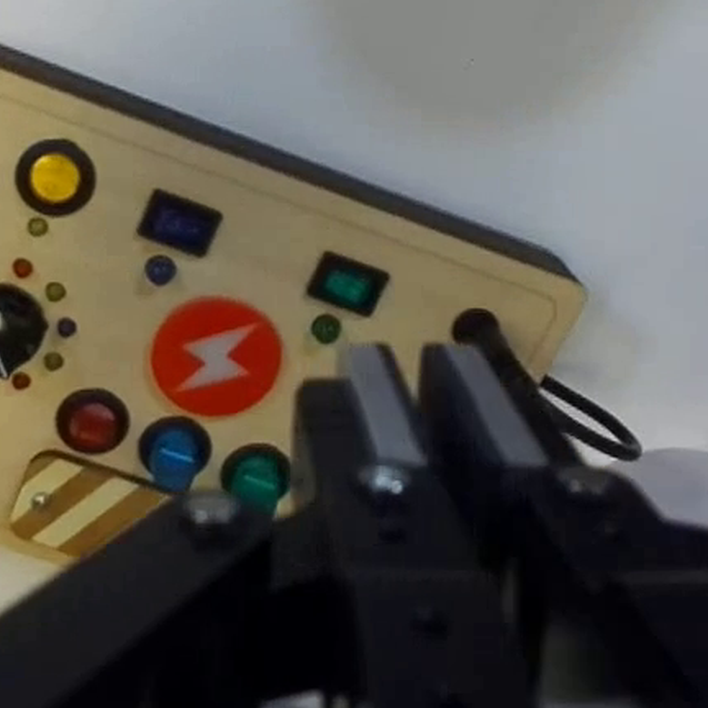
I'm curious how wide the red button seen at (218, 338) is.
approx. 1.5 in
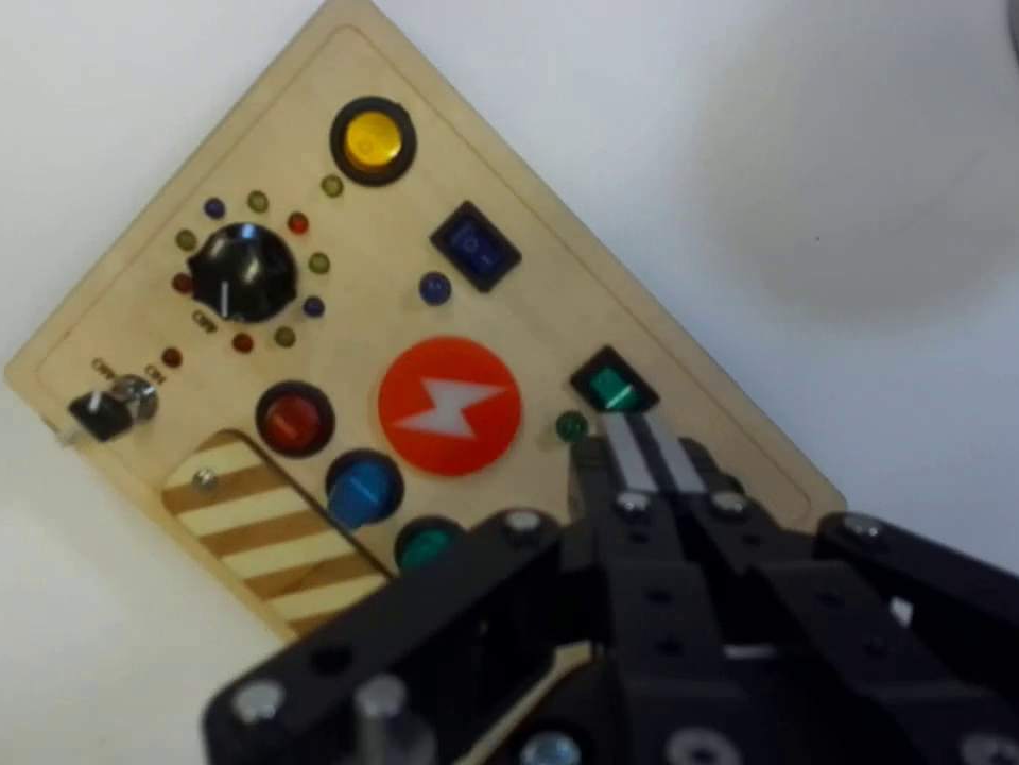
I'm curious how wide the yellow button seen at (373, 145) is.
approx. 0.6 in
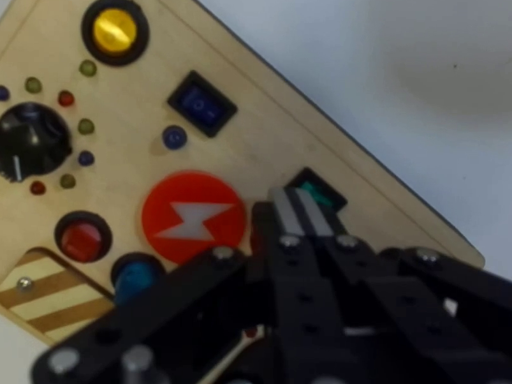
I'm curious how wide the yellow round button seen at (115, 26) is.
approx. 0.6 in
